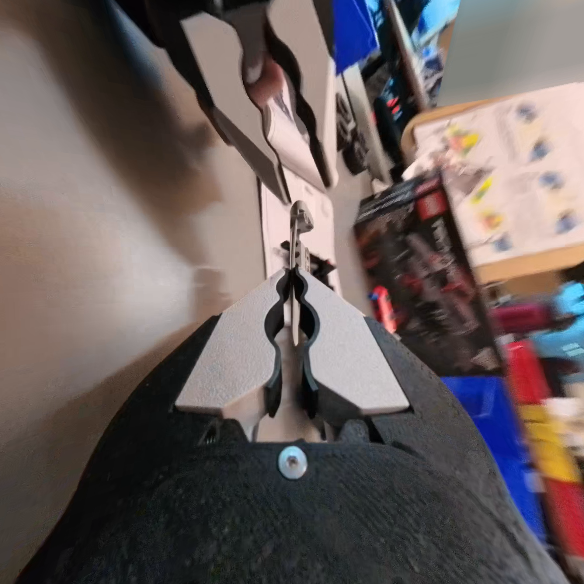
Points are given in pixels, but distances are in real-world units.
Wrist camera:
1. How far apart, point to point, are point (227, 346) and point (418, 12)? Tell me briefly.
Estimated: 509.9 cm.
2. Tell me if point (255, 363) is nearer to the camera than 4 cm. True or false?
False.
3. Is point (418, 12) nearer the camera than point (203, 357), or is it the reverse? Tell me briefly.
Looks like point (203, 357).
